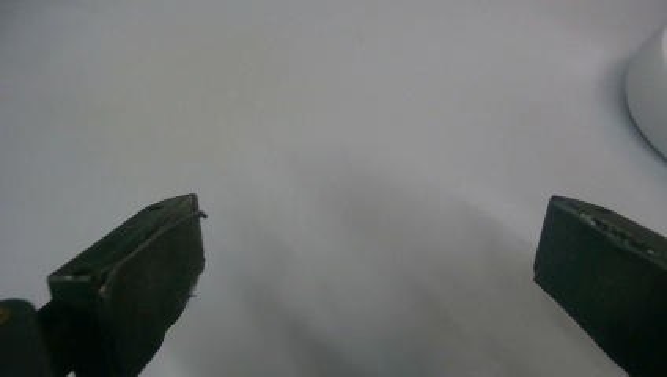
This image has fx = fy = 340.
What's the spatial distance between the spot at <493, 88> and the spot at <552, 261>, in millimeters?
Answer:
131
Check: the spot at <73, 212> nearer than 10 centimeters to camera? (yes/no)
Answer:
No.
